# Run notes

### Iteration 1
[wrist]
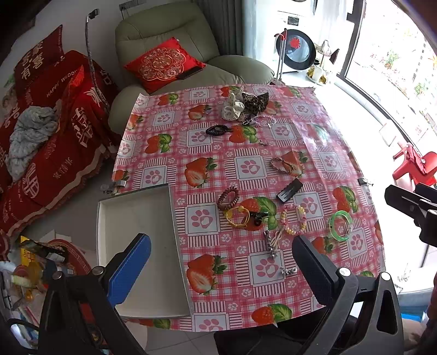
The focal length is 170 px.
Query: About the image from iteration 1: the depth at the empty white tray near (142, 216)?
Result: 37.2 centimetres

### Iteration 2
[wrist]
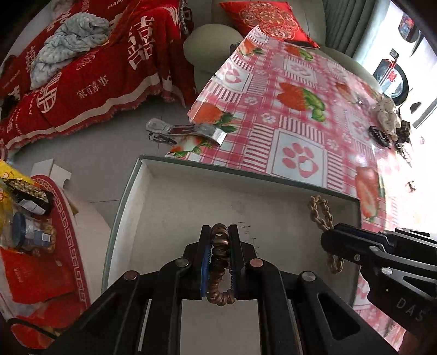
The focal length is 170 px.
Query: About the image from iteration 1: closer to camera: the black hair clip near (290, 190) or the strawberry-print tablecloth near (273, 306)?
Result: the strawberry-print tablecloth
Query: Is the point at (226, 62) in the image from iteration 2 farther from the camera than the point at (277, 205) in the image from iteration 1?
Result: nope
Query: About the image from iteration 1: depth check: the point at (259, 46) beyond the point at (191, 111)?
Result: yep
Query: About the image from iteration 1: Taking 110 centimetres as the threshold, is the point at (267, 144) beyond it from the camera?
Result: nope
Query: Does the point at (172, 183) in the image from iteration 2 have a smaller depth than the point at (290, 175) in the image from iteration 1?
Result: yep
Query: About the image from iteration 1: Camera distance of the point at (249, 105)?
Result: 50.4 centimetres
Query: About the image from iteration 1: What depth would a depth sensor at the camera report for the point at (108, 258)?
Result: 32.1 centimetres
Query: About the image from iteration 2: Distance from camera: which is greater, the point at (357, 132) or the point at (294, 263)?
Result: the point at (357, 132)
